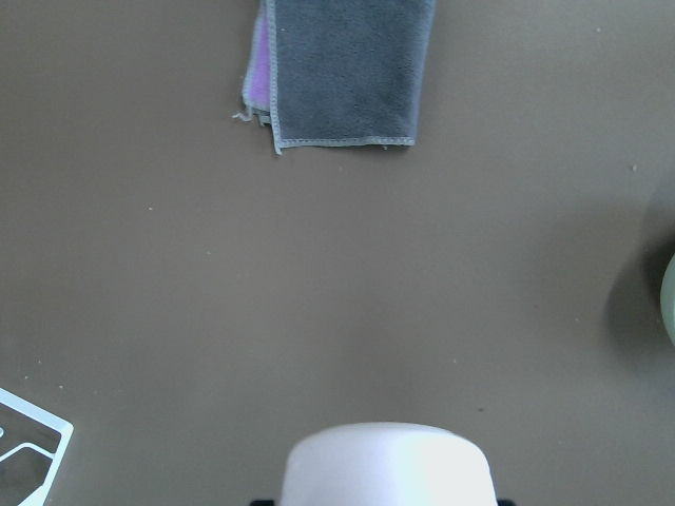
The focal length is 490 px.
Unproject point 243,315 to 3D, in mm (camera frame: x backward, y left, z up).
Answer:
(-395, 77, -52)

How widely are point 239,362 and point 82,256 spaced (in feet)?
0.510

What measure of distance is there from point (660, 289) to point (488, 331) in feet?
0.425

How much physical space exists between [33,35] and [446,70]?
1.047 ft

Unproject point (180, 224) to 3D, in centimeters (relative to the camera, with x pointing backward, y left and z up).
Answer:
(-38.9, 12.6, 2.2)

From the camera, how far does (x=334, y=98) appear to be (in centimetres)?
35.7

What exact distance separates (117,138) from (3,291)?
0.166 m

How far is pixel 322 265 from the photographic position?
0.384 meters

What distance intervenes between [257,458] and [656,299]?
0.339 metres

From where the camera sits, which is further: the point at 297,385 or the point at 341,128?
the point at 297,385

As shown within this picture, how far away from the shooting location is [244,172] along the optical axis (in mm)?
379

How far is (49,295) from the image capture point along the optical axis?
408mm

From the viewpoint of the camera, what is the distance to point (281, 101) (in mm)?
361

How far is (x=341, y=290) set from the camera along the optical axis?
1.265 ft

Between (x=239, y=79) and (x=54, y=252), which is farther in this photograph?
(x=54, y=252)

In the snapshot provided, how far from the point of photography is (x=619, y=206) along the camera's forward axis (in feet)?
1.177

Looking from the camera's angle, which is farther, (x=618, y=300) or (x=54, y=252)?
(x=54, y=252)

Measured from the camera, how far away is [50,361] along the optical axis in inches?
16.35

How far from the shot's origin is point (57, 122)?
0.386 meters

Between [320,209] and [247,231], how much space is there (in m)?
0.061

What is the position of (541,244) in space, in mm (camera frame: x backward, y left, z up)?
(-367, -153, 6)
